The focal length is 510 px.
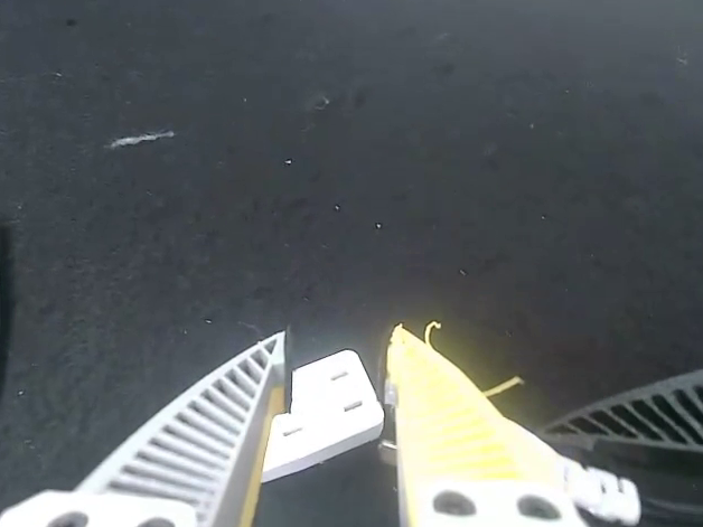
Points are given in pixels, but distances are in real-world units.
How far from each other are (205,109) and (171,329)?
142mm

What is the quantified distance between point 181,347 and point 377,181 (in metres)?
0.127

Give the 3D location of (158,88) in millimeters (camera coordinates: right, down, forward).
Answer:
(-114, -103, 299)

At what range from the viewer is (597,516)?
0.347 feet

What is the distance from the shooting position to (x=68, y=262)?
225 millimetres

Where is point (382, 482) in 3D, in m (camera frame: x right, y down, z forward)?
(0.011, 0.077, 0.181)

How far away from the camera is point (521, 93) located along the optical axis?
0.313m

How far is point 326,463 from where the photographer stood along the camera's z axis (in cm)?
18.3

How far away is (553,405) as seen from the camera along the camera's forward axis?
20.0 centimetres

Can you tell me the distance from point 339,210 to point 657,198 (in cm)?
16.5

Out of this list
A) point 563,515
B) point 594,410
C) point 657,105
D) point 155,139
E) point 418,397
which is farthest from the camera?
point 657,105

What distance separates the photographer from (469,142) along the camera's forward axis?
285mm

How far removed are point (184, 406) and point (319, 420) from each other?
83 mm

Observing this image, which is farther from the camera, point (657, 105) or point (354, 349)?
point (657, 105)

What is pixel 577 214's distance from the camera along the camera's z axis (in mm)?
258

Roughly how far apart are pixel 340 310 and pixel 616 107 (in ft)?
0.716

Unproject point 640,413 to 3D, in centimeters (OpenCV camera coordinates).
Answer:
(6.0, 3.1, 10.7)

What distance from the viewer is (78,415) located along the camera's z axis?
187mm

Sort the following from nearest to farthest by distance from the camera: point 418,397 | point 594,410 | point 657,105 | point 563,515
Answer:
point 563,515 < point 418,397 < point 594,410 < point 657,105

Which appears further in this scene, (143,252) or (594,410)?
(143,252)

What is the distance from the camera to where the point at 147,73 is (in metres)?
0.307

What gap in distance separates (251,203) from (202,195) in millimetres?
25

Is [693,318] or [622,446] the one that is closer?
[622,446]
